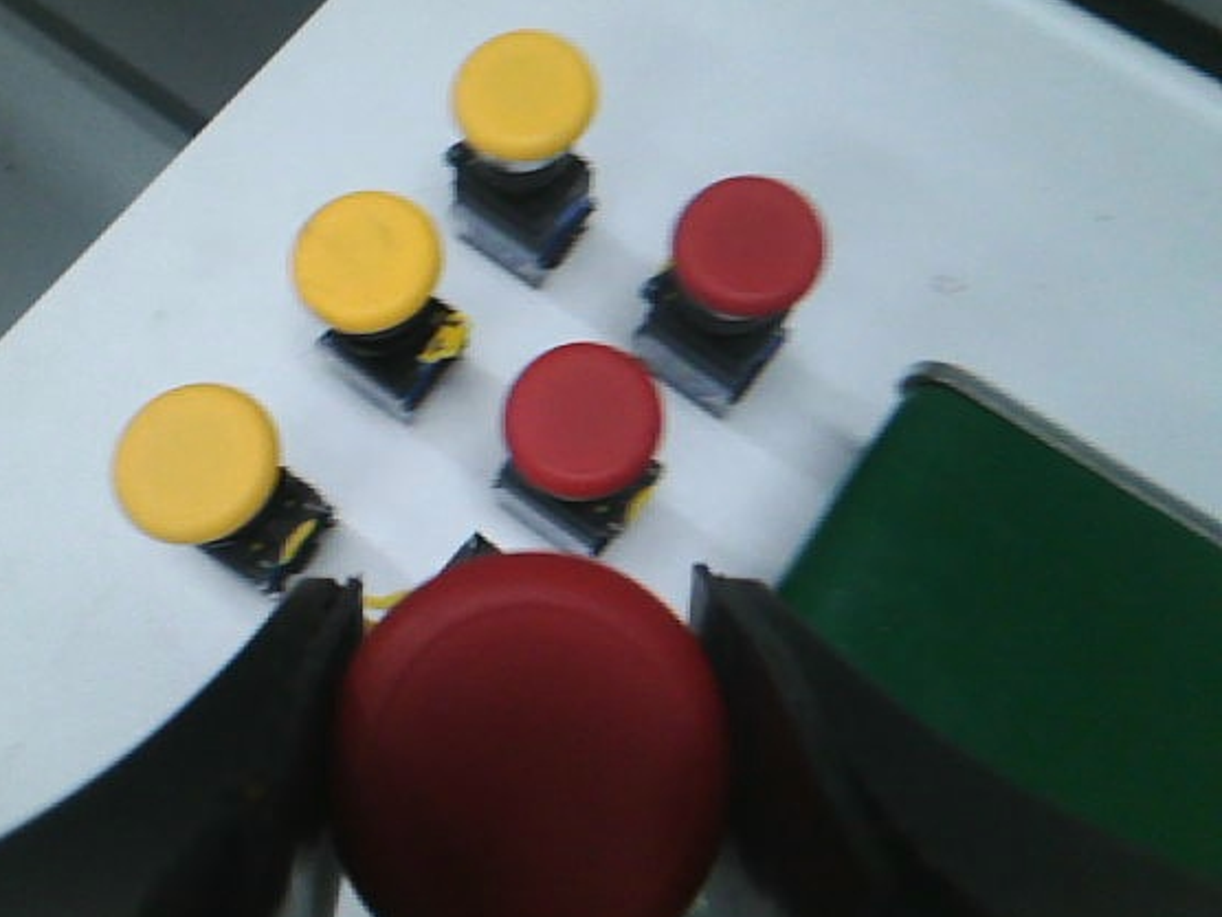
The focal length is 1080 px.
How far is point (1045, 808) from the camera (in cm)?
7.6
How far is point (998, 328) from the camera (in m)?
0.337
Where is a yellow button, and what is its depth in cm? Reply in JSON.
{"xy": [198, 451], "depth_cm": 24.8}
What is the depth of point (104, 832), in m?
0.070
